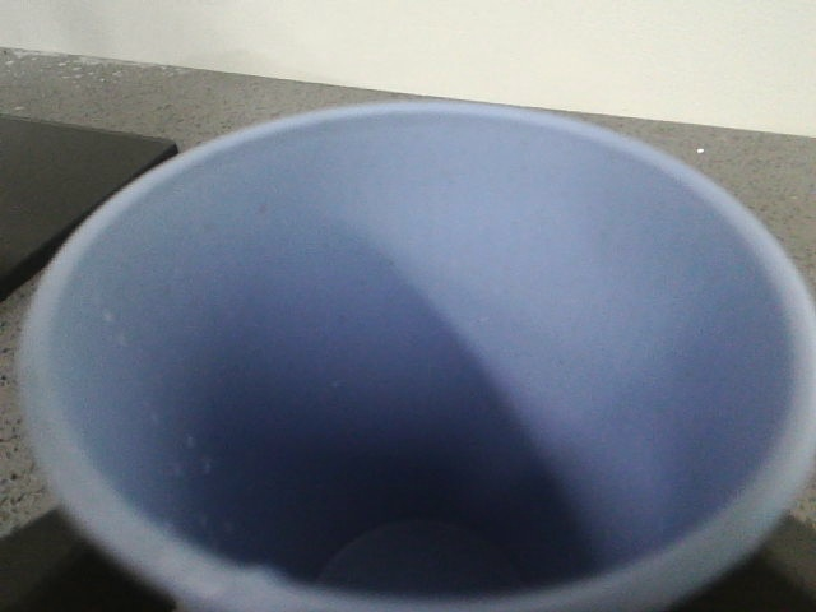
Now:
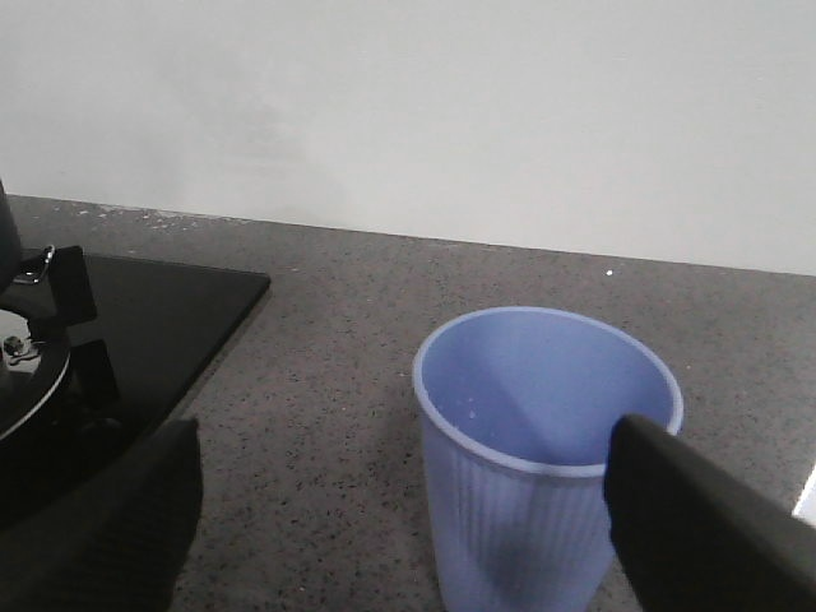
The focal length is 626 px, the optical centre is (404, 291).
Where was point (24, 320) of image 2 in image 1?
out of view
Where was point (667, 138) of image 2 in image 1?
out of view
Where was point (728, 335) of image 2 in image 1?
out of view
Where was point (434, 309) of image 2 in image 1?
hidden
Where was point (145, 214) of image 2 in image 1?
[63, 61]
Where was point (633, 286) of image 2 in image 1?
[736, 171]
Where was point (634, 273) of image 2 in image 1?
[741, 152]
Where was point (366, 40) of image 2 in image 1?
out of view
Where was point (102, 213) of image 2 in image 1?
[11, 60]
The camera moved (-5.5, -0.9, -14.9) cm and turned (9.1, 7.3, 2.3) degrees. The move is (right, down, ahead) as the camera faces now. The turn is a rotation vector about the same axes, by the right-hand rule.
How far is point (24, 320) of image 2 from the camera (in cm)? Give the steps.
In image 1: out of view, so can't triangulate
Depth ≈ 37.6 cm
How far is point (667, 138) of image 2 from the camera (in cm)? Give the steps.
In image 1: out of view, so can't triangulate
Depth ≈ 44.9 cm
